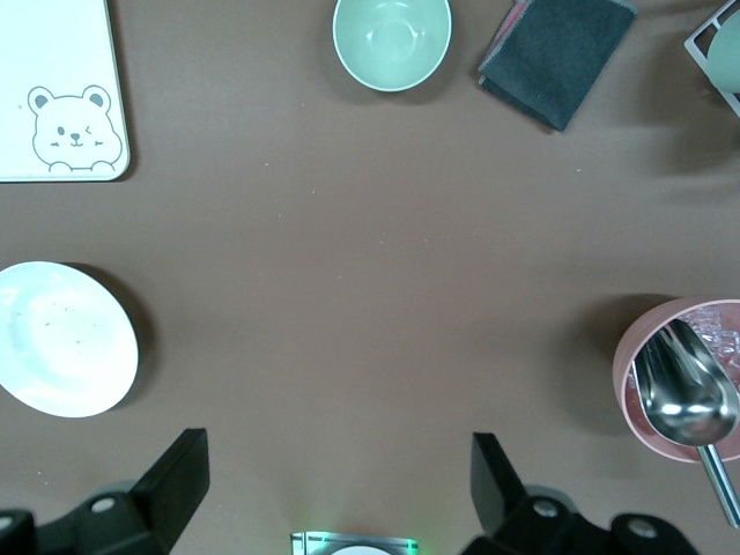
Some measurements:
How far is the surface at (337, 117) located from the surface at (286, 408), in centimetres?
39.8 cm
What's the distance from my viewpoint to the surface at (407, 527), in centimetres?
67.5 cm
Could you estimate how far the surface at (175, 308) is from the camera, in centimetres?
60.5 cm
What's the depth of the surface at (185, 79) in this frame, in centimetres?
52.6 cm
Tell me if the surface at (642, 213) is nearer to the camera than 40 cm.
No
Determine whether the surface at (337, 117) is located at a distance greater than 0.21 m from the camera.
Yes
